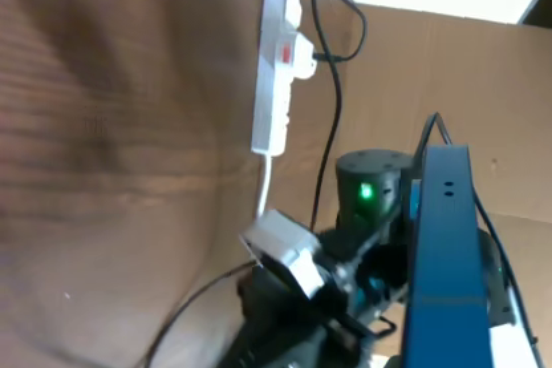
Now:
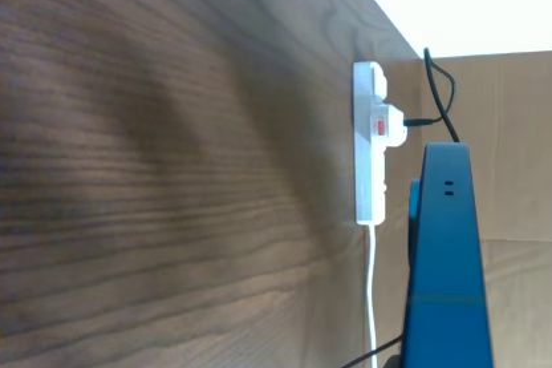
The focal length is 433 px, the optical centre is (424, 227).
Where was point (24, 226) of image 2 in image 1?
out of view
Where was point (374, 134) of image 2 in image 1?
[278, 61]
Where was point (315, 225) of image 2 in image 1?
[198, 139]
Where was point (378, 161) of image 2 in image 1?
[283, 91]
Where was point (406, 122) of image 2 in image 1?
[315, 56]
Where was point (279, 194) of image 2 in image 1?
[153, 95]
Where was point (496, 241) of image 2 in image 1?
hidden
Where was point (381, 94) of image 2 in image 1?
[293, 22]
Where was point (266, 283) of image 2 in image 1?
[126, 183]
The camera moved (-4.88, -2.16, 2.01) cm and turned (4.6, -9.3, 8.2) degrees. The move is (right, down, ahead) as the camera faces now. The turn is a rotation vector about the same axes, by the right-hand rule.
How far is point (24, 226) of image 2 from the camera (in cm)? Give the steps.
Same point in image 1: out of view, so can't triangulate
Depth ≈ 16.9 cm
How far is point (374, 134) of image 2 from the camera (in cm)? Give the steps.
Same point in image 1: (278, 61)
Lens distortion: small
Without the rotation = (278, 61) rotated by (-4.6, 9.3, -8.2) degrees = (337, 122)
Parallax in x = 337 − 374 = -37 px
Pixels from centre = 337 − 424 = -87 px
Depth = (focal length × move right − pixels from centre × move ahead) ÷ parallax = (433 × (-4.88) − (-87) × 2.01) ÷ (-37) = (-2113.04 − (-174.87)) ÷ (-37) = -1938.17 ÷ (-37) = 52.4 cm
